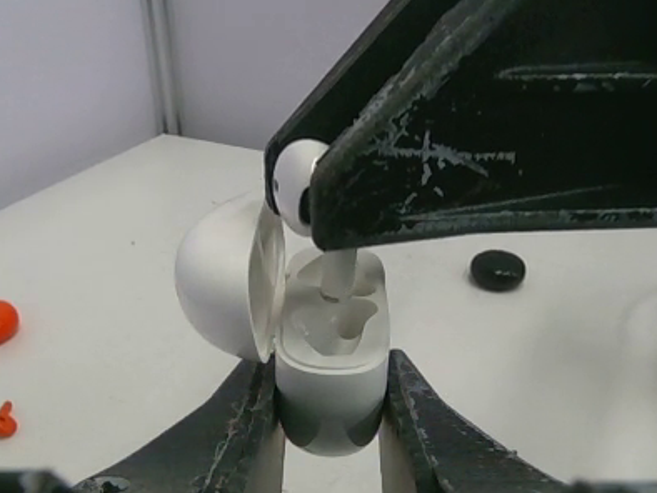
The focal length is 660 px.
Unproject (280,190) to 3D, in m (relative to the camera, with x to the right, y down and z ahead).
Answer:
(-0.008, -0.009, 0.111)

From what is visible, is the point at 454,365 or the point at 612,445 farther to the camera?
the point at 454,365

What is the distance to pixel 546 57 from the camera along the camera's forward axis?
0.331 feet

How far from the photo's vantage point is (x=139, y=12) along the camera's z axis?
882 mm

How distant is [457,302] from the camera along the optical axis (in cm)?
56.0

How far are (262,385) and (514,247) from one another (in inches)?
22.32

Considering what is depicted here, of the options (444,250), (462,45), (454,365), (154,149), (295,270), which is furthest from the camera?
(154,149)

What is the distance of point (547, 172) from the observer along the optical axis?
108 millimetres

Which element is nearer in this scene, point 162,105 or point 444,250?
point 444,250

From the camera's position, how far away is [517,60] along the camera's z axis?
0.100m

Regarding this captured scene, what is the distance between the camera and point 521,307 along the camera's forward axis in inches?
21.84

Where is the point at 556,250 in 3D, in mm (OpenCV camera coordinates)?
(224, 5, 641)

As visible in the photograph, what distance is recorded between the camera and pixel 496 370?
18.91 inches

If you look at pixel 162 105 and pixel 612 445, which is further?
pixel 162 105

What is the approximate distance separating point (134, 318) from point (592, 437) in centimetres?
36.1

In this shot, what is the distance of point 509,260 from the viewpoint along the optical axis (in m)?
0.586

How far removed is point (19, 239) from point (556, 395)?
0.527m

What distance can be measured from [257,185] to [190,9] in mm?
284

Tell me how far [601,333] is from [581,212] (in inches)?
17.81

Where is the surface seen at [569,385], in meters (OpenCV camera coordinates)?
(0.174, 0.101, 0.465)

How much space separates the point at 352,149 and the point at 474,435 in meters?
0.046

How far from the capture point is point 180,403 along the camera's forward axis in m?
0.447

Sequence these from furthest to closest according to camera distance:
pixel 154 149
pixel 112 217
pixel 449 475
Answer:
pixel 154 149, pixel 112 217, pixel 449 475
